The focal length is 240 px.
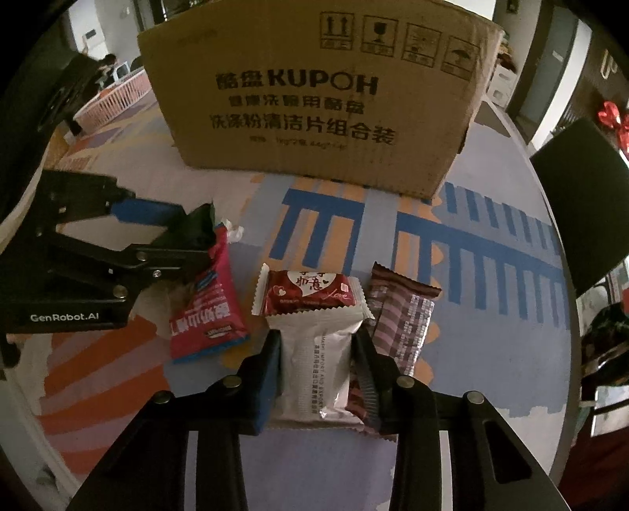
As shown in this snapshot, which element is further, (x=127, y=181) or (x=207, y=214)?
(x=127, y=181)

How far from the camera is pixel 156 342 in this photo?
133mm

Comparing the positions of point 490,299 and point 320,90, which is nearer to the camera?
point 320,90

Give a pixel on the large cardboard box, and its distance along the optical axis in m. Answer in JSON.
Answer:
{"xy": [314, 98], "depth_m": 0.119}

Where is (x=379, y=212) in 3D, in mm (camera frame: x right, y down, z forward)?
(46, -43, 174)

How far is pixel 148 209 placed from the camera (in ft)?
0.428

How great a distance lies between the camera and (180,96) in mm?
123

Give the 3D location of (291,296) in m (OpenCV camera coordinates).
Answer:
(-0.014, 0.014, 0.127)

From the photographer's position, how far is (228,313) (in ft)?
0.415

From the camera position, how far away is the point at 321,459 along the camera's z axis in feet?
0.343

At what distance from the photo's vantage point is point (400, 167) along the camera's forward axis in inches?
6.04

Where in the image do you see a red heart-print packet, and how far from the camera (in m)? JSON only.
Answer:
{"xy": [310, 293], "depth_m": 0.126}

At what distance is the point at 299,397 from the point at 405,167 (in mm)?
156

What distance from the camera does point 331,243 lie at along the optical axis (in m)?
0.163

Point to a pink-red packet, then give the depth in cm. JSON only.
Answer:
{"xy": [208, 310], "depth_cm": 12.5}

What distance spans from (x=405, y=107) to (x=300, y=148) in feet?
0.266

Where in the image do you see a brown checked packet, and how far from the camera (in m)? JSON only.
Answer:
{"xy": [400, 318], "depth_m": 0.131}

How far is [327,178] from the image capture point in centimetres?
18.4

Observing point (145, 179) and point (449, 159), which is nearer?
point (449, 159)

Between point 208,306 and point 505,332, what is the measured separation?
19.7cm

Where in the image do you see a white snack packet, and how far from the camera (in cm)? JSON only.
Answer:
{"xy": [318, 361], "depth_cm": 10.3}

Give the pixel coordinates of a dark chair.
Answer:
[581, 188]

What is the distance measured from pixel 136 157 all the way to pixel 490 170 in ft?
1.441
